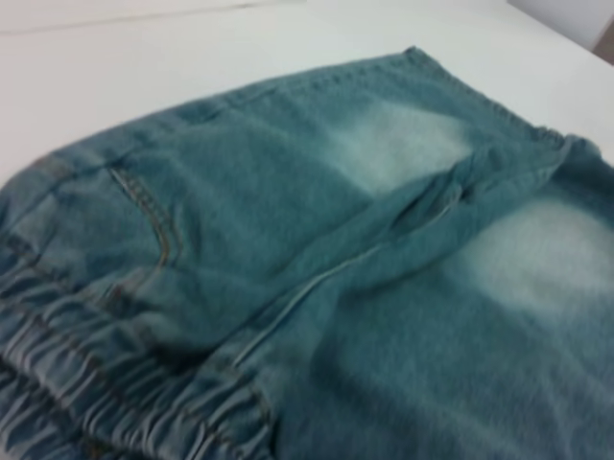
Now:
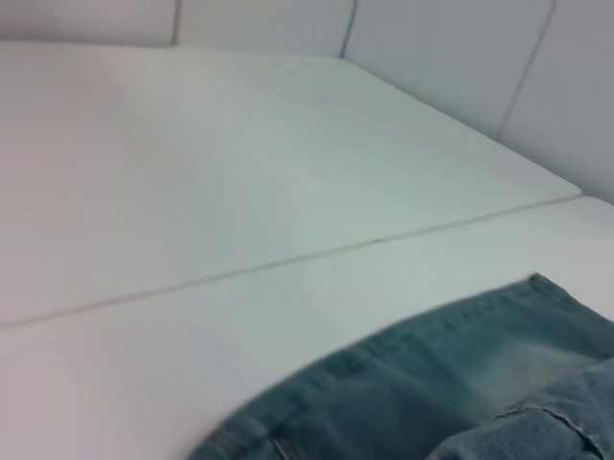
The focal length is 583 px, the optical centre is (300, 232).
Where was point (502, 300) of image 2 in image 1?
[375, 68]
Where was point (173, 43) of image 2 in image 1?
out of view
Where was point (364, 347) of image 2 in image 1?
[223, 98]
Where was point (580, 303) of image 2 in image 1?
[452, 74]
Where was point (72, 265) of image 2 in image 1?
out of view
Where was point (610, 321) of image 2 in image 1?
[478, 92]
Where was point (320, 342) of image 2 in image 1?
[175, 94]
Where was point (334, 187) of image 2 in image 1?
out of view
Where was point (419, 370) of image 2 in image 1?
[280, 121]
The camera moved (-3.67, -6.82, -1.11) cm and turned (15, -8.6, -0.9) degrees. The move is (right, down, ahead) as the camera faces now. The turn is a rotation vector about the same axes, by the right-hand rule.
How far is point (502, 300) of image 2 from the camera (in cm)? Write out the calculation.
In image 1: (375, 68)
Lens distortion: small
With the camera's turn undone = (375, 68) rotated by (-15, 8.6, 0.9) degrees = (464, 224)
Parallax in y = 224 - 300 = -76 px
Pixels from centre = 224 - 232 = -8 px
Depth = (focal length * move down - pixels from centre * move ahead) / parallax = (583 * (-6.82) - (-8) * (-1.11)) / (-76) = (-3976.06 - 8.88) / (-76) = -3984.94 / (-76) = 52.4 cm
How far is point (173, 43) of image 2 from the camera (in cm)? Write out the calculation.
In image 1: out of view, so can't triangulate
Depth ~ 97.8 cm
